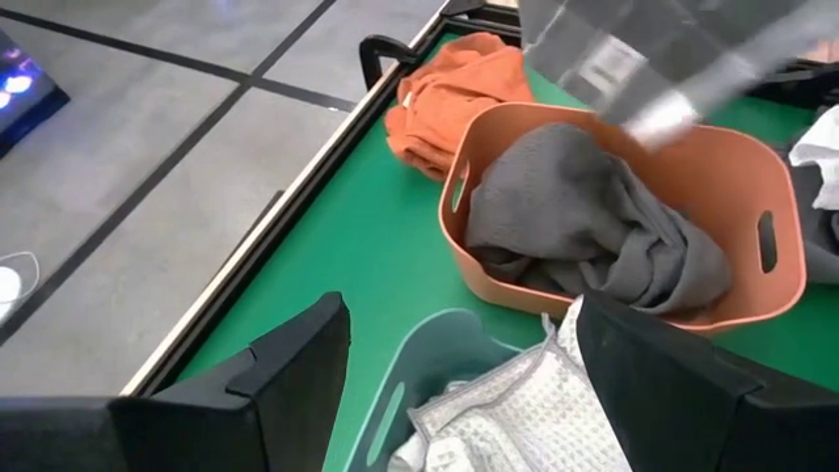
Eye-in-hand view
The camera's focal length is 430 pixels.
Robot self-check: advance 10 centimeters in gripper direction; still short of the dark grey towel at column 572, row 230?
yes
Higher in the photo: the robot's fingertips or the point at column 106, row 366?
the robot's fingertips
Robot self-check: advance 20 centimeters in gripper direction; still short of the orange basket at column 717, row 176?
yes
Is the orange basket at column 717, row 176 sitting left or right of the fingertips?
right
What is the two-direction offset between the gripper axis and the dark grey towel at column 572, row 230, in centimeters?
12.1 centimeters to the right, 6.5 centimeters down
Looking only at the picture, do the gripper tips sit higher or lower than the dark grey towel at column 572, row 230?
lower
